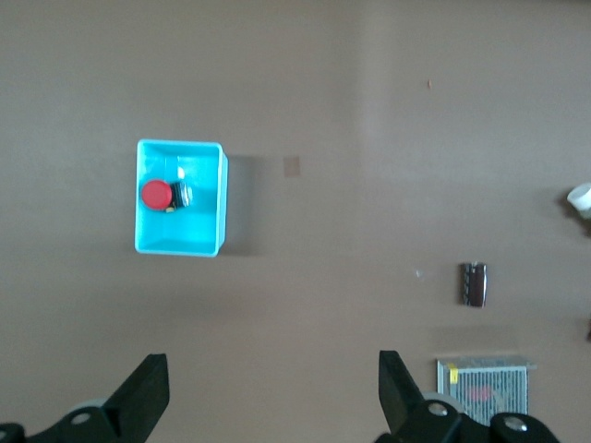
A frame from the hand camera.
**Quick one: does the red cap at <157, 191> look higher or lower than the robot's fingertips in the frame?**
higher

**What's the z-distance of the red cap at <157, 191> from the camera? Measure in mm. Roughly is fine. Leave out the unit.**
445

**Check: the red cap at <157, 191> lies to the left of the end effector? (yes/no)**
yes

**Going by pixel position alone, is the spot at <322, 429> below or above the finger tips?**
below

